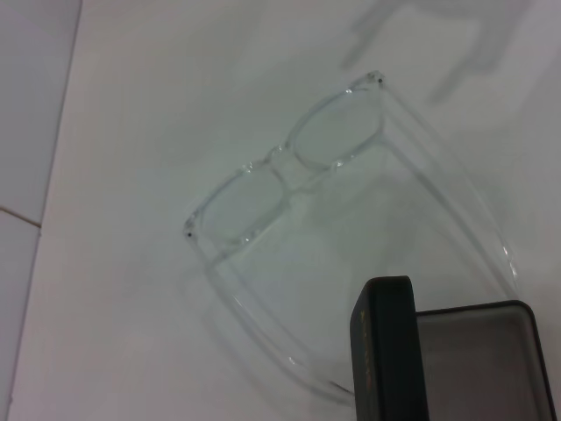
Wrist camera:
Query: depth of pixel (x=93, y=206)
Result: It's about 18.1 inches away.
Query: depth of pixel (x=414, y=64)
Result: It's about 14.7 inches away.
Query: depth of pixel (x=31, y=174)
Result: It's about 17.9 inches away.
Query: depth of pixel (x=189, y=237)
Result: It's about 15.8 inches away.
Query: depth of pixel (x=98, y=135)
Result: It's about 19.5 inches away.
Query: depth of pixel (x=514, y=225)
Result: It's about 12.0 inches away.
